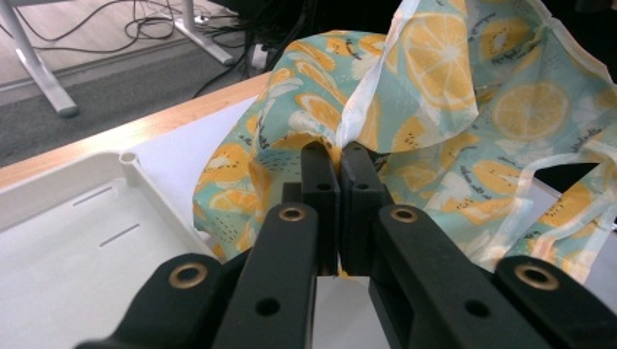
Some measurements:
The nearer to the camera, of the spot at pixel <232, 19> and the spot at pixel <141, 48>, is the spot at pixel <141, 48>.
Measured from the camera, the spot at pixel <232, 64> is one hundred sixty-eight centimetres away.
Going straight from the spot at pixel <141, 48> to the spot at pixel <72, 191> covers one hundred sixty-two centimetres.
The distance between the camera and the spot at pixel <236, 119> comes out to forty-two centimetres.
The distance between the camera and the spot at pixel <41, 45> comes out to one hundred forty-eight centimetres.
